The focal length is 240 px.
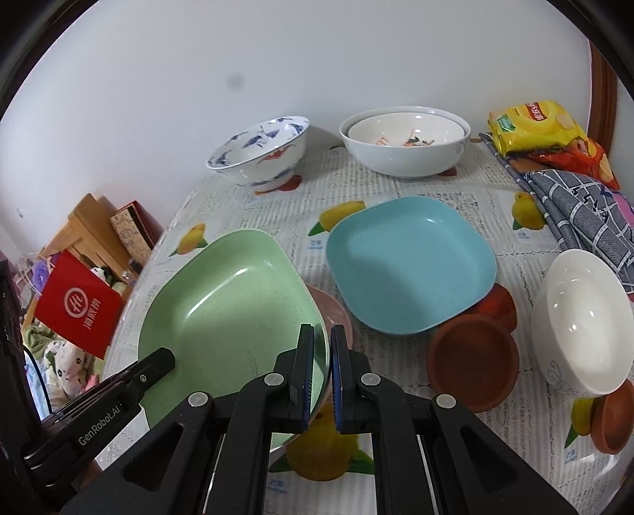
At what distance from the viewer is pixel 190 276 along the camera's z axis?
0.175 m

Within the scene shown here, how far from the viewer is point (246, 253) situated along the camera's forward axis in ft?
0.559

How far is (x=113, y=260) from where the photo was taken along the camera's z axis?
0.619 metres

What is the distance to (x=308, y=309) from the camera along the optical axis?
0.131 m

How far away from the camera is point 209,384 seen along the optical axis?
139mm

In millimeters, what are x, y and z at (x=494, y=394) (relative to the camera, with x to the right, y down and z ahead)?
(114, 82, 116)

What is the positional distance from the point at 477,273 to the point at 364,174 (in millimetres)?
227

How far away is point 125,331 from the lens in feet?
0.878

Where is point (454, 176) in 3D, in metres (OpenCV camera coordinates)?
(0.190, -0.135, 0.295)

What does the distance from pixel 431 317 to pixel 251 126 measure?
439mm

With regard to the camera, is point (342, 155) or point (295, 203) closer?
point (295, 203)

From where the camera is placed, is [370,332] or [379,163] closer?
[370,332]

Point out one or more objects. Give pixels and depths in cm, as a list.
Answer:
- green plate (234,313): 16.1 cm
- pink dish (335,313): 18.5 cm

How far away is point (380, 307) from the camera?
20.3 centimetres

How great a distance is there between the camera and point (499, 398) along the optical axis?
4.36 inches

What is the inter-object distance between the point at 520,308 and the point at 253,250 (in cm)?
23.4

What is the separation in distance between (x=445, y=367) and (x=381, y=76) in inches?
17.27

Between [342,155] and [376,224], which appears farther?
[342,155]
